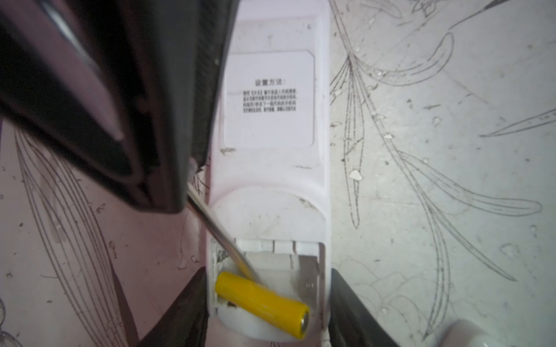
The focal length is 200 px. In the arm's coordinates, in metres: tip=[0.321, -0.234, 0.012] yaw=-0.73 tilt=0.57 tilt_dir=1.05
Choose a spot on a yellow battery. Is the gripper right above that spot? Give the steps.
Yellow battery: pixel (284, 312)
Spot straight below the gripper: (265, 282)
Error right in the image ≈ 0.010 m
Error up in the image ≈ -0.001 m
Image right, in the arm's axes = (cos(yaw), sin(yaw)) = (cos(-0.73), sin(-0.73)) = (0.745, -0.667)
Image up, in the arm's axes = (-sin(yaw), cos(yaw)) = (0.667, 0.745)
Move = error right × image right + error up × image up = 0.010 × (0.745, -0.667) + (-0.001) × (0.667, 0.745) = (0.007, -0.007) m
New position = tip + move = (0.321, -0.234) + (0.007, -0.007) = (0.328, -0.241) m
Distance to move = √(0.007² + (-0.007)²) = 0.010 m
Lined up (within 0.02 m)? 0.010 < 0.02, so yes
